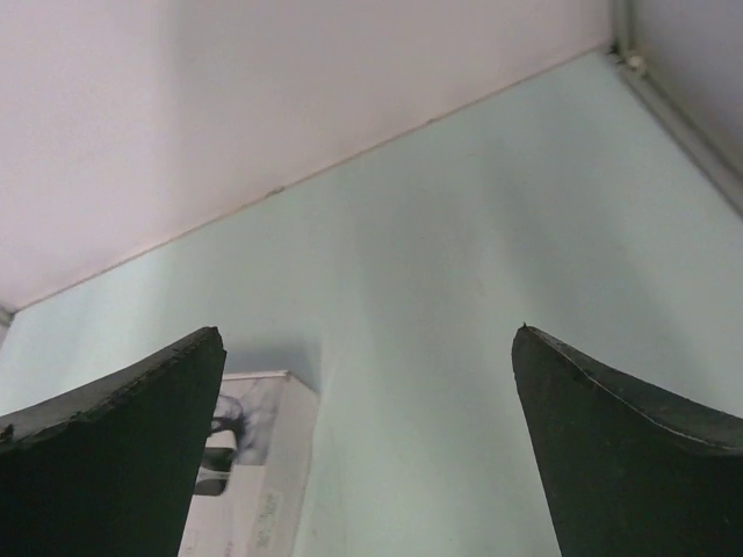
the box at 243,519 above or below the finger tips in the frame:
below
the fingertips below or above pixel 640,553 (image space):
above
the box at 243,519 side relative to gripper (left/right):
left
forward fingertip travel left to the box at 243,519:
1.9 cm
